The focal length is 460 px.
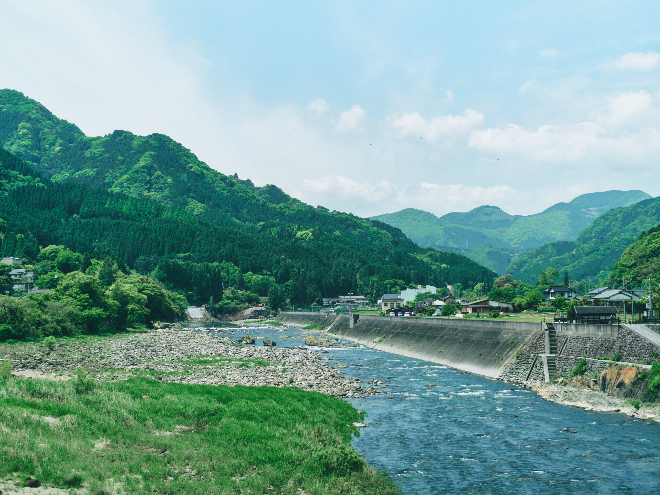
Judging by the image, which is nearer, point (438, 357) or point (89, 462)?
point (89, 462)

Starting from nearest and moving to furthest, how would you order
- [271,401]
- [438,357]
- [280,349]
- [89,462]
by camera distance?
[89,462], [271,401], [438,357], [280,349]

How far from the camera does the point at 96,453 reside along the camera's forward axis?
17719 millimetres

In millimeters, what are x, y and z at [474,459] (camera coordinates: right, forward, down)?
(7183, 23094, 10534)

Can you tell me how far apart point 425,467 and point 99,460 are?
46.2 feet

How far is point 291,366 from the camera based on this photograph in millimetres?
51125

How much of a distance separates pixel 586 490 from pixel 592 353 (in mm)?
21395

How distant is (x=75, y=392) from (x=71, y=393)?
1.59 feet

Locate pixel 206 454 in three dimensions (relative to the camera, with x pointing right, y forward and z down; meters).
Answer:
(-5.17, 19.34, 8.64)

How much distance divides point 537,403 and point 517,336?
14336mm

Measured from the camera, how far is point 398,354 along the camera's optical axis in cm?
6750

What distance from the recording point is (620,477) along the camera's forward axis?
20.5 m

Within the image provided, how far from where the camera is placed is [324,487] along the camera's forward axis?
1798 cm

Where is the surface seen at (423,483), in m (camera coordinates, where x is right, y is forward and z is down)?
(4.04, 19.95, 10.17)

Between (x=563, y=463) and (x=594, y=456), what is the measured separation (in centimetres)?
204

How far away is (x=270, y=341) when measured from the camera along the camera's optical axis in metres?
79.9

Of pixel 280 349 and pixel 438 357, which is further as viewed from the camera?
pixel 280 349

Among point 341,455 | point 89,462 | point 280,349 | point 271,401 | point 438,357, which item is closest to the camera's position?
point 89,462

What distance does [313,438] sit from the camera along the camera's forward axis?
23078 mm

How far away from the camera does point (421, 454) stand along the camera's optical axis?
936 inches

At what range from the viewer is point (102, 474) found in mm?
15844

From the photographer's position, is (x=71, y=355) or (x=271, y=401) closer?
(x=271, y=401)

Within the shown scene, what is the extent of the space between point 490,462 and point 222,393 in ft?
54.1
